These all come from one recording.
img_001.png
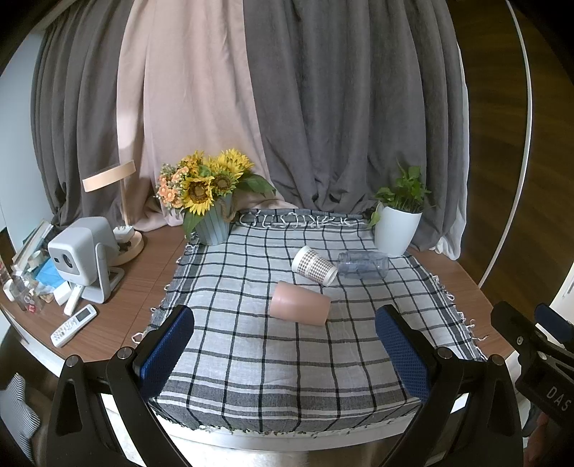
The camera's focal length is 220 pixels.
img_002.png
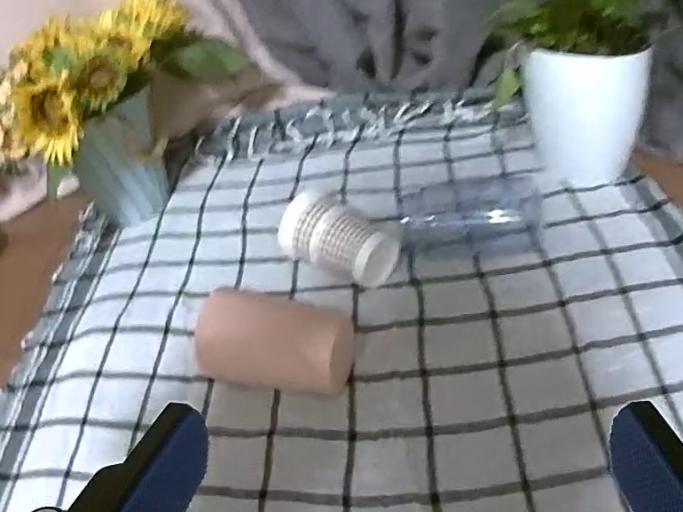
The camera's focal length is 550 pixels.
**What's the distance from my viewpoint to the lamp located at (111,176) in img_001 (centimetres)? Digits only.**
42.4

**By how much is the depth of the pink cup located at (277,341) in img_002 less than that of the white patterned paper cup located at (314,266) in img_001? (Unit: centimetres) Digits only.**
12.0

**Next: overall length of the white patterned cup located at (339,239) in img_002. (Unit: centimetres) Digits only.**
11.2

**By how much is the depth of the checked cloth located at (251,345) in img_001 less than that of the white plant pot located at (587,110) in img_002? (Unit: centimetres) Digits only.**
14.3

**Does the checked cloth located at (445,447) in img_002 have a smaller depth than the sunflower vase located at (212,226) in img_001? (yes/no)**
Yes.

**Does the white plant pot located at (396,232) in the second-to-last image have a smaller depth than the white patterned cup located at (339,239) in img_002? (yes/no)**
No.

